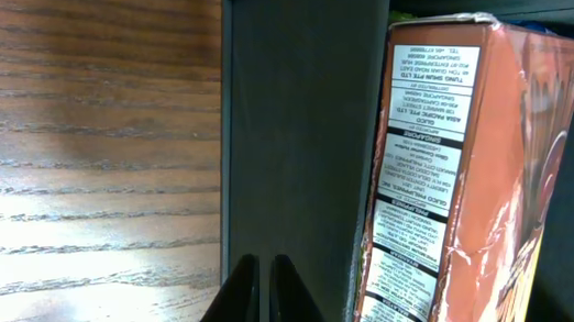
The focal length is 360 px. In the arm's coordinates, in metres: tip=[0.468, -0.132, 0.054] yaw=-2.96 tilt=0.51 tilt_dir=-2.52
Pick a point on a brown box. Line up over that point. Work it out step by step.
Brown box: at (457, 168)
Where the gripper would land: (191, 193)
Offset right in the image ≈ 0.032 m
Offset up in the image ≈ 0.034 m
Image right, in the arm's axes = (cos(yaw), sin(yaw)) = (cos(-2.96), sin(-2.96)) = (-0.984, -0.181)
Image up, in the arm's axes = (-sin(yaw), cos(yaw)) = (0.181, -0.984)
Move = offset right * image right + offset up * image up = 0.032 * (-0.984, -0.181) + 0.034 * (0.181, -0.984) = (-0.025, -0.039) m
New position = tip + move = (0.468, -0.132) + (-0.025, -0.039) = (0.443, -0.171) m
Distance to move = sqrt((-0.025)^2 + (-0.039)^2) = 0.046 m
Lined up before the move (within 0.02 m)? 0.046 >= 0.02, so no
